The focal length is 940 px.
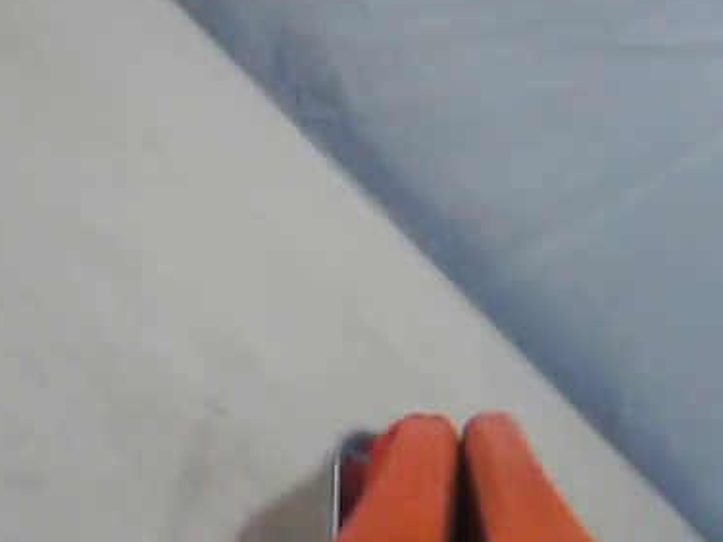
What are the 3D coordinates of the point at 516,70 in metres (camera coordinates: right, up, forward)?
(0.124, 0.161, 0.746)

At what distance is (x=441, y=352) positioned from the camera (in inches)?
27.95

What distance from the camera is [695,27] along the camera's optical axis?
27.94 inches

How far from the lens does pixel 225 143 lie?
0.61m

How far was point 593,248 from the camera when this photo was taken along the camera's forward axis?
836 millimetres

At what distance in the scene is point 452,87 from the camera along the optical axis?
0.76 meters

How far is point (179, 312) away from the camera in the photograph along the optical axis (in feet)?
1.52

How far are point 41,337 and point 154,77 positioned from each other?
0.24 meters

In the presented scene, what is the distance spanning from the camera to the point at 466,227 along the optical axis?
83.9 cm

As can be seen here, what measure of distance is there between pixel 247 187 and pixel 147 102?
81mm

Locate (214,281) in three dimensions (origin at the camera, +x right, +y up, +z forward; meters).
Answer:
(-0.076, -0.005, 0.505)

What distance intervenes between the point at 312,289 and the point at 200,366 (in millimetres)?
149

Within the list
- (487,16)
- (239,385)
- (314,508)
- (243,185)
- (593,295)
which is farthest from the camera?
(593,295)

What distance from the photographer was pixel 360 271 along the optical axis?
0.67 metres

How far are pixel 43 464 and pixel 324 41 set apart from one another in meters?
0.47

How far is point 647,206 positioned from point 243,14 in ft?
1.23

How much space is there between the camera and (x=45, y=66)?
0.49 meters

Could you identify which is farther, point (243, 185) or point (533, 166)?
point (533, 166)

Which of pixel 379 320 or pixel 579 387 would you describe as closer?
pixel 379 320

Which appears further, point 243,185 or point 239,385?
point 243,185

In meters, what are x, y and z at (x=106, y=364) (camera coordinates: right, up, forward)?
(-0.104, -0.038, 0.403)

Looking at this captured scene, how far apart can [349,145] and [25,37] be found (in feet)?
1.14

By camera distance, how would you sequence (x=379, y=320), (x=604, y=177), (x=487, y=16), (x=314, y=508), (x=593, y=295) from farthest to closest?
(x=593, y=295)
(x=604, y=177)
(x=487, y=16)
(x=379, y=320)
(x=314, y=508)
